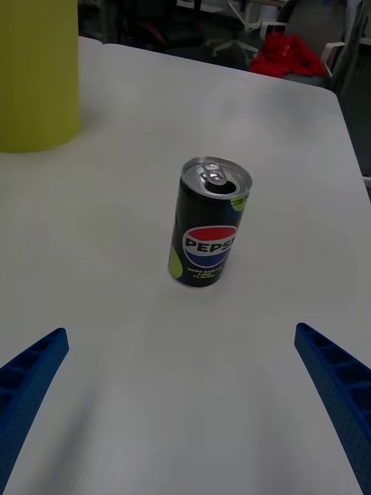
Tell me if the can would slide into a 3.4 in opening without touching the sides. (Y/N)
Y

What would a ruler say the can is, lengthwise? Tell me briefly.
around 4.4 in

